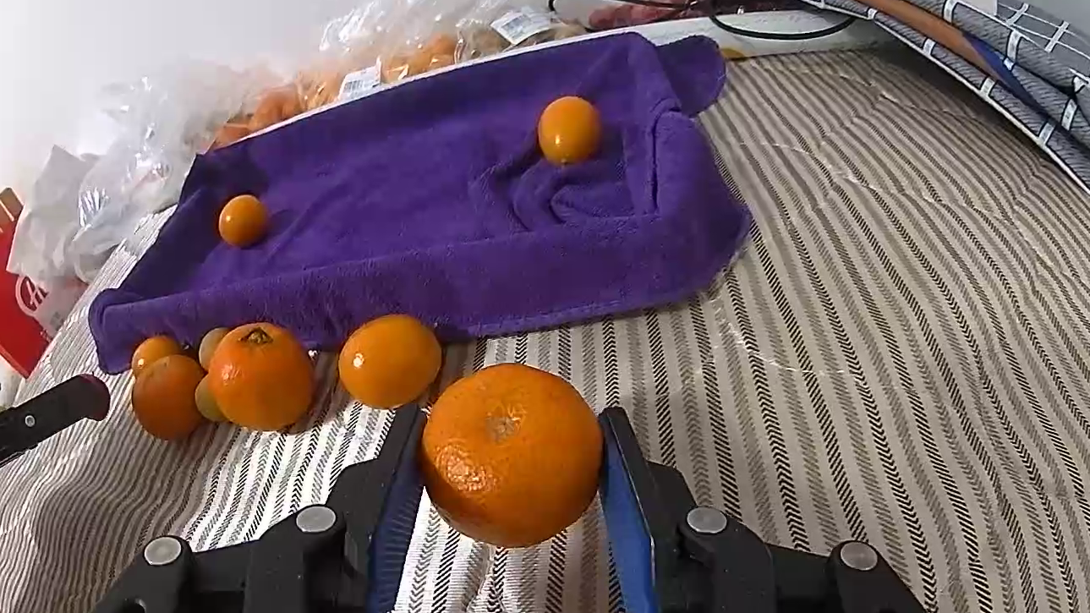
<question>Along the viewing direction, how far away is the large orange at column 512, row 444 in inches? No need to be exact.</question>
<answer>4 inches</answer>
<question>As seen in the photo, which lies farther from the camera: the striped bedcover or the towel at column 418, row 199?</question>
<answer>the towel</answer>
